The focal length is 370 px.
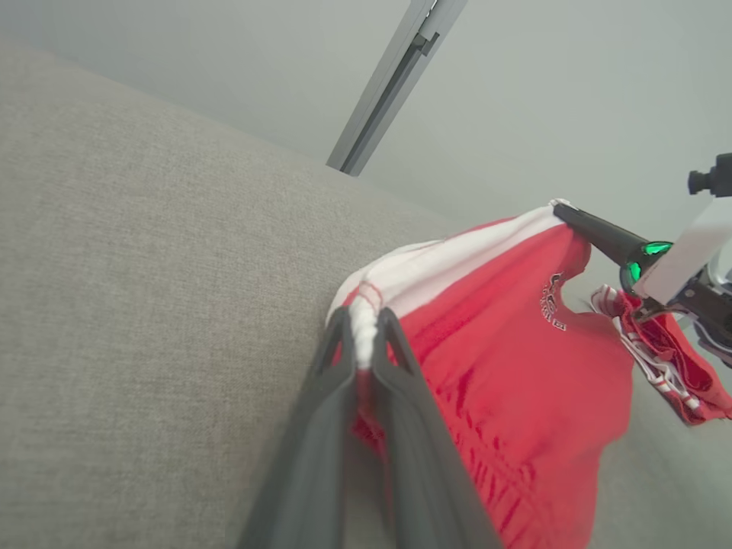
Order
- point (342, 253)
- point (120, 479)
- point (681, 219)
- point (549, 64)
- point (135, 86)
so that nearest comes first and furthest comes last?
1. point (120, 479)
2. point (342, 253)
3. point (135, 86)
4. point (549, 64)
5. point (681, 219)

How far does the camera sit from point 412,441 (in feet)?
0.21

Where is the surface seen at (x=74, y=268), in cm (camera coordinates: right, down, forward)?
(-10.7, -0.2, 13.7)

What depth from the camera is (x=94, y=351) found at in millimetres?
119

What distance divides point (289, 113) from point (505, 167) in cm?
43.0

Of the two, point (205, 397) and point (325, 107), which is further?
point (325, 107)

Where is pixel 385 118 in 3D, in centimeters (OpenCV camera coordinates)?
(3.5, -26.7, 65.1)

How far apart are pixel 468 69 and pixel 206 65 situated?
0.40m

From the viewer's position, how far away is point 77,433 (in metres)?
0.10

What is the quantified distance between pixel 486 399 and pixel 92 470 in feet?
0.57

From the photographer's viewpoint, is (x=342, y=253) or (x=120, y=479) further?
(x=342, y=253)

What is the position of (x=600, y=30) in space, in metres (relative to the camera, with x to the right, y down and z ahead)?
(0.382, -0.398, 0.601)

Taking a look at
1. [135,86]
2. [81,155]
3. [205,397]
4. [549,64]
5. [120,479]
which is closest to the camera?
[120,479]

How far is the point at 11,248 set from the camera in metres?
0.13

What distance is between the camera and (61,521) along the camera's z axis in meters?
0.09

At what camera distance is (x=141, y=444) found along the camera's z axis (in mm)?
108

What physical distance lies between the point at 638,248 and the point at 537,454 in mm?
184

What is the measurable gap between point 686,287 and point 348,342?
0.27m

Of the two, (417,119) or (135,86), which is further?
(417,119)

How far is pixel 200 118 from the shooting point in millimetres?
279

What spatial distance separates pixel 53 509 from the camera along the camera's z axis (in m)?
0.09

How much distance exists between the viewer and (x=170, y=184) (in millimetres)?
200

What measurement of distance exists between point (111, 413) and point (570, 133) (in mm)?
833
